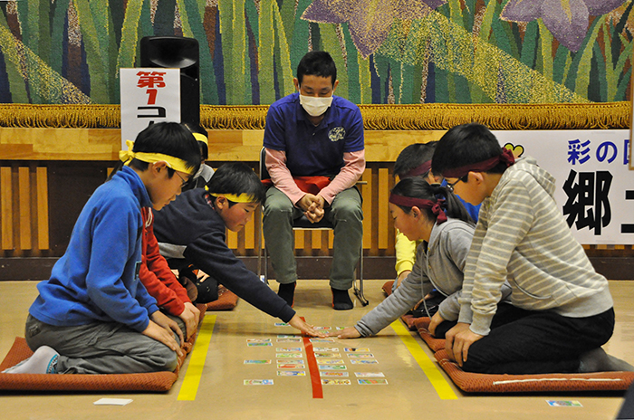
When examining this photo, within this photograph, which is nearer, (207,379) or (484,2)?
(207,379)

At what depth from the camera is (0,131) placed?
13.3 ft

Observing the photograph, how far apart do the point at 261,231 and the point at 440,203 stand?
1685 millimetres

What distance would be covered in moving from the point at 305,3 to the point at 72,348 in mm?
3046

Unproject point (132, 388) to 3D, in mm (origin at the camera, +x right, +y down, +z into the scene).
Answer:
(-576, 559, 1871)

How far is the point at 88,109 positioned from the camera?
13.5 ft

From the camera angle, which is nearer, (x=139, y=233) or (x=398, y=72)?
(x=139, y=233)

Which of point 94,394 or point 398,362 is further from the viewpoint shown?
point 398,362

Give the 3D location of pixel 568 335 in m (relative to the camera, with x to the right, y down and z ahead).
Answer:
(0.81, 0.41, 1.93)

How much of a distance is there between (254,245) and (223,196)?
65.0 inches

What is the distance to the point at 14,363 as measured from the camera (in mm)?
2074

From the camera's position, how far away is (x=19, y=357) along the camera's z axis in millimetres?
2137

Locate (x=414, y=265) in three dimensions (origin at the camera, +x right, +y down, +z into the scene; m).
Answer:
(0.41, 0.23, 2.52)

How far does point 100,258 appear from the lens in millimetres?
1847

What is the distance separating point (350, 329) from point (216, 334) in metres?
0.60

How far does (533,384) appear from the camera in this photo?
187cm

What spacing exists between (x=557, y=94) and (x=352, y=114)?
1.71 metres

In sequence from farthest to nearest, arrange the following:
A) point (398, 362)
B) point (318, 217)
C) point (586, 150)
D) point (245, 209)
1. point (586, 150)
2. point (318, 217)
3. point (245, 209)
4. point (398, 362)

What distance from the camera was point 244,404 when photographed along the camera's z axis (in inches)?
71.0

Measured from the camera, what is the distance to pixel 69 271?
1921 mm

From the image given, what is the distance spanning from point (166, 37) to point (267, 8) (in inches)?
30.7

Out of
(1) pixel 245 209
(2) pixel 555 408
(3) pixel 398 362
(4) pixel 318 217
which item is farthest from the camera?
(4) pixel 318 217

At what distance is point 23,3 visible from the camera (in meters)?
4.10
